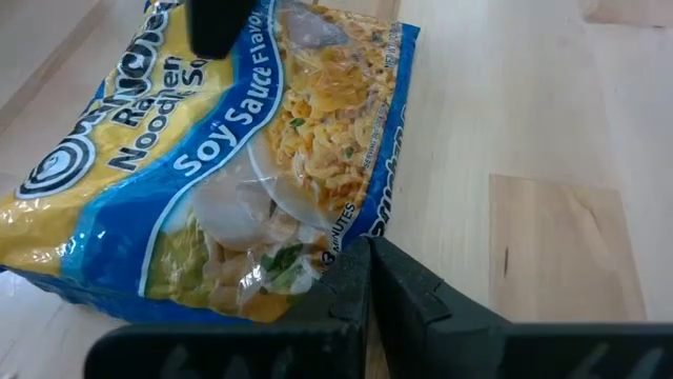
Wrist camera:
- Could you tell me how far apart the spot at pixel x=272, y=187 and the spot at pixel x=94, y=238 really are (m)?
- 0.047m
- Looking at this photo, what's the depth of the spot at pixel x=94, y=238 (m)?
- 0.086m
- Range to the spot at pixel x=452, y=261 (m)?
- 0.092m
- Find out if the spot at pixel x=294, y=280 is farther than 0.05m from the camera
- yes
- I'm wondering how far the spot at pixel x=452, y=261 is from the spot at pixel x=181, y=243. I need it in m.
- 0.072m
